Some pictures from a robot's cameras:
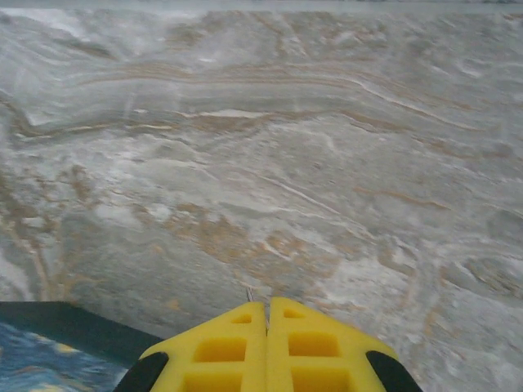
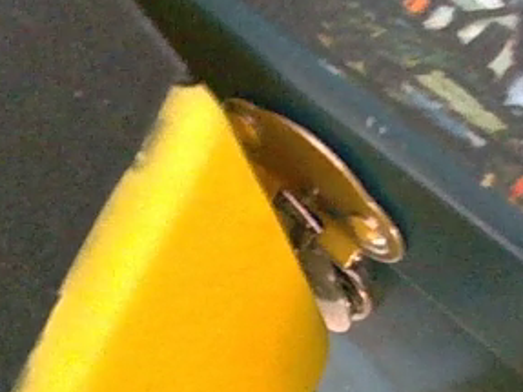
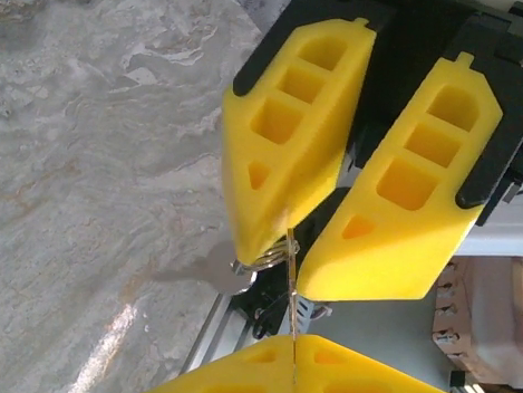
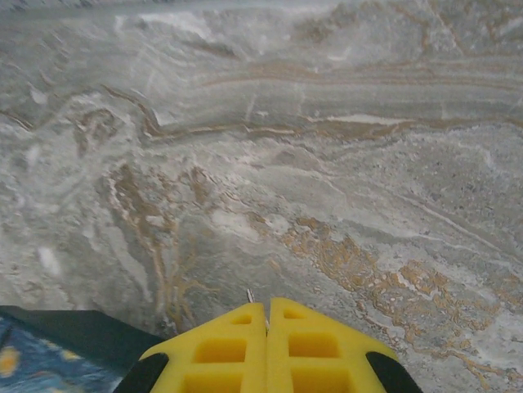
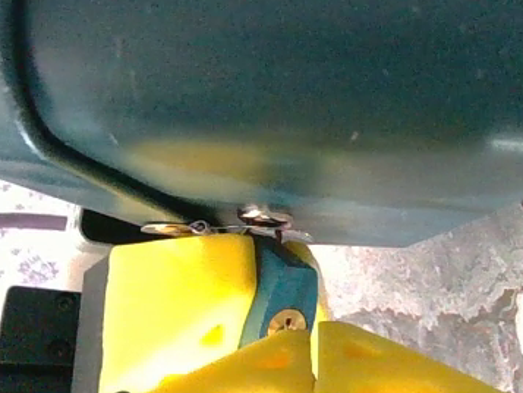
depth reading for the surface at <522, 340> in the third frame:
24.3 inches
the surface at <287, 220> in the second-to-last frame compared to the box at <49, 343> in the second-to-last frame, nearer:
the box at <49, 343> in the second-to-last frame
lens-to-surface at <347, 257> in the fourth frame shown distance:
7.7 inches
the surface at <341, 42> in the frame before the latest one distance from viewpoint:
9.8 inches
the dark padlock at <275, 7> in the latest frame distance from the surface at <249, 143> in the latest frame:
0.6 inches
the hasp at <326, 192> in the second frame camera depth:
2.8 inches
